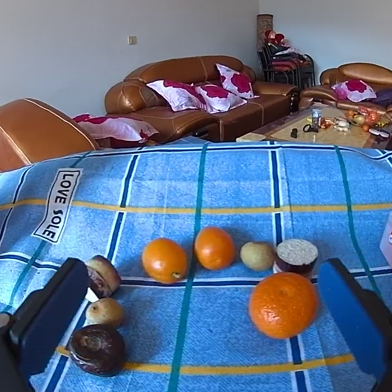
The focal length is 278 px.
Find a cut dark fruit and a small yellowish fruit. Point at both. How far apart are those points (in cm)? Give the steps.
Cut dark fruit: pixel (296, 257), depth: about 19.6 cm
Small yellowish fruit: pixel (257, 255), depth: about 21.5 cm
Difference across the image: about 2.7 cm
Depth difference = 21.5 - 19.6 = 1.9 cm
Total distance = sqrt(difference across the image^2 + depth difference^2) = sqrt(2.7^2 + 1.9^2) = 3.3 cm
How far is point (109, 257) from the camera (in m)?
0.24
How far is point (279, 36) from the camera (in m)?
3.54
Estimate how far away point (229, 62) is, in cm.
313.5
